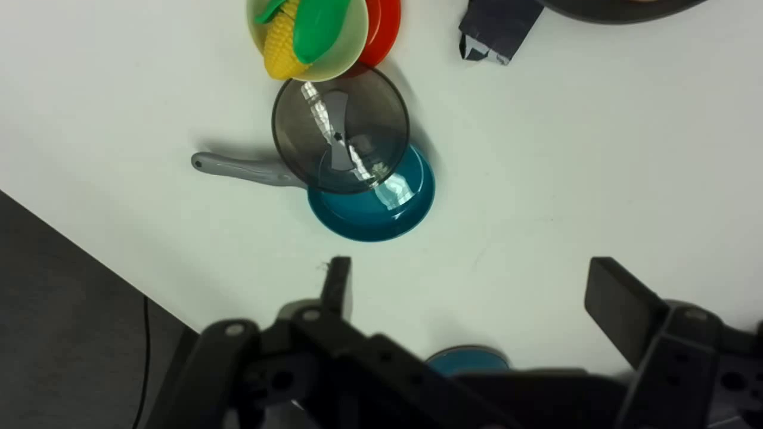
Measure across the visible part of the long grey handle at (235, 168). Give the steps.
Actual span ≈ 8.9 cm
Opposite edges: (191, 163), (294, 175)
Span in the image = √((294 − 191)² + (175 − 163)²) = 104 px
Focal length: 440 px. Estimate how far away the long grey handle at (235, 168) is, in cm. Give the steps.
Depth = focal length × actual span ÷ span in the image = 440 × 8.9 ÷ 104 = 37.7 cm
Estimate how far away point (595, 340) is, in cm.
58.9
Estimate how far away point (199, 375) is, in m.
0.093
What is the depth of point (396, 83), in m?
0.365
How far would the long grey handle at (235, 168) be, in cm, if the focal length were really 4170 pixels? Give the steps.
Depth = focal length × actual span ÷ span in the image = 4170 × 8.9 ÷ 104 = 356.9 cm
